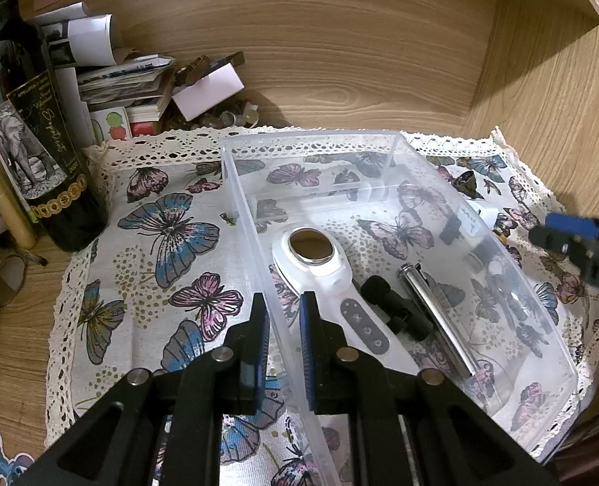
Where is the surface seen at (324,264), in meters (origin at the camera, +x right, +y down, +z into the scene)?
(0.015, 0.013, 0.169)

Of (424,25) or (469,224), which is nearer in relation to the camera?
(469,224)

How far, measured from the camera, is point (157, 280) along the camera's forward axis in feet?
0.614

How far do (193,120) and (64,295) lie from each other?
21.8cm

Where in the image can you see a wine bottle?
[29, 129]

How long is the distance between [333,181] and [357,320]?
0.137 metres

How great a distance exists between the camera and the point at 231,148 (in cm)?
18.7

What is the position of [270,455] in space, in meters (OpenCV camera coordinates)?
(-0.014, 0.118, 0.120)

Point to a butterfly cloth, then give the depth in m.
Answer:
(177,237), 0.215 m

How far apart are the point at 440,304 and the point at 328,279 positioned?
94 mm

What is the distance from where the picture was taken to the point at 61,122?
0.455 feet

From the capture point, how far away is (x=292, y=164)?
8.66 inches

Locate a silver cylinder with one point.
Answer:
(436, 318)

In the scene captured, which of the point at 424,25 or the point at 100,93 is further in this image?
the point at 424,25

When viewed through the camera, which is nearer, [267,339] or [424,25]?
[267,339]

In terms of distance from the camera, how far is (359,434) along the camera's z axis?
0.167 feet

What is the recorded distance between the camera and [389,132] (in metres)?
0.226

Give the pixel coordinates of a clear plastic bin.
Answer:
[393,151]

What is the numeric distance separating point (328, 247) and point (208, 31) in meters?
0.292

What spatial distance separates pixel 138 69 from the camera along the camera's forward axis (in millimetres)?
181

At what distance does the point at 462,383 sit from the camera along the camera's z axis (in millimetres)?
157
